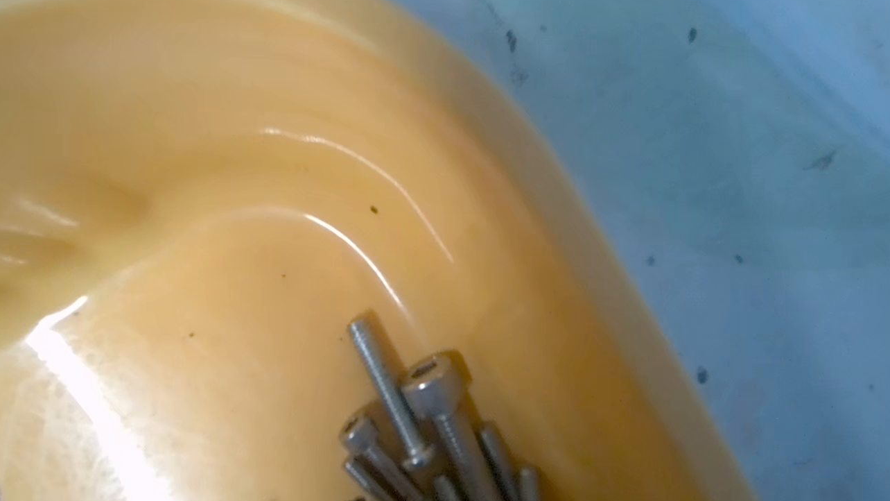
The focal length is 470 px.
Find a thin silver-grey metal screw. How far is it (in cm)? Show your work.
Position in the image: (419, 449)
Edges: (360, 317), (424, 466)
Size in pixels = √((424 − 360)² + (466 − 317)²) = 162 px
Real size ≈ 3.5 cm
Depth = focal length × real size / size in pixels = 470 × 3.5 / 162 = 10.2 cm
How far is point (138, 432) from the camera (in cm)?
10.5
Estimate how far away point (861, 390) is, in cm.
12.3
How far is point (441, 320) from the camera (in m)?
0.110
